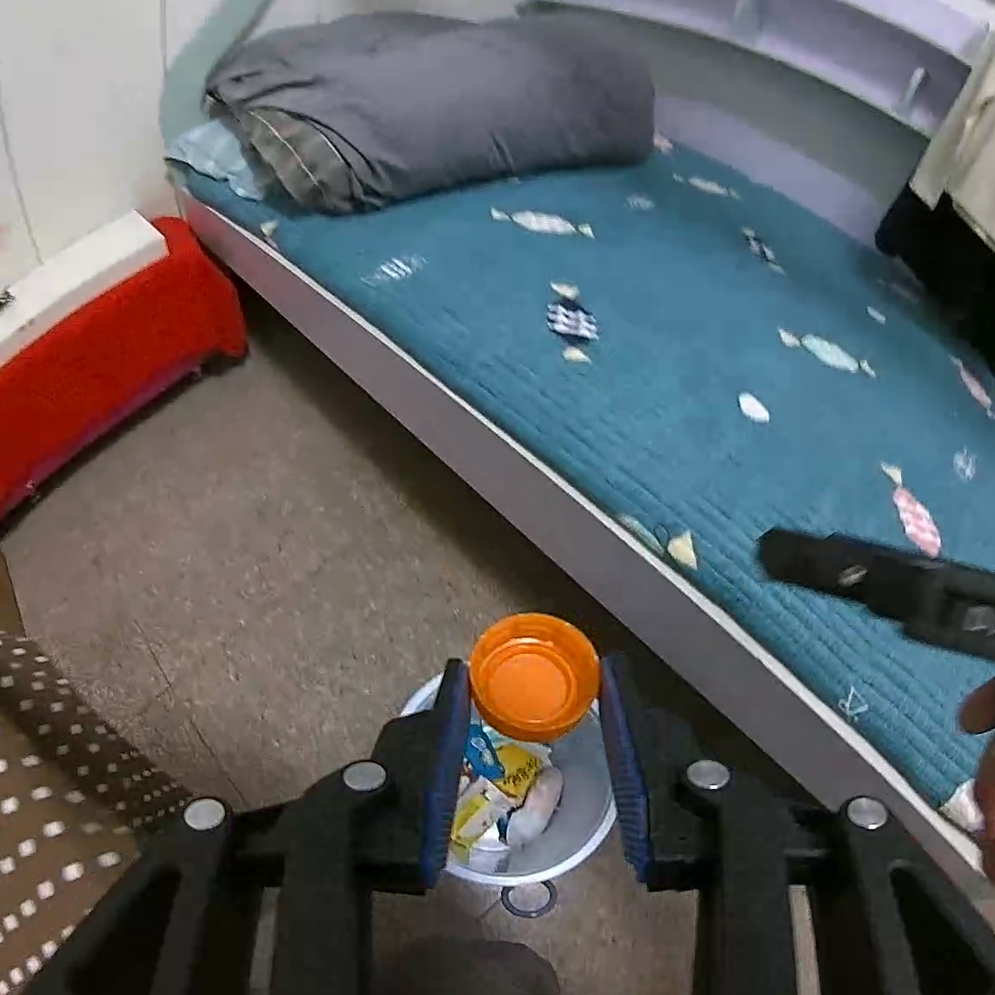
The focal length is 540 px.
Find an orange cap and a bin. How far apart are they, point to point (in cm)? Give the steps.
Orange cap: at (533, 687), depth ≈ 11.6 cm
Bin: at (588, 838), depth ≈ 50.0 cm
Difference in the image plane ≈ 28.8 cm
Depth difference = 50.0 − 11.6 = 38.4 cm
Total distance = √(difference in the image plane² + depth difference²) = √(28.8² + 38.4²) = 48.0 cm
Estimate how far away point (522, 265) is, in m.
0.694
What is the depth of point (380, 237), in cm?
69.5
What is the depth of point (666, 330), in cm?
65.0
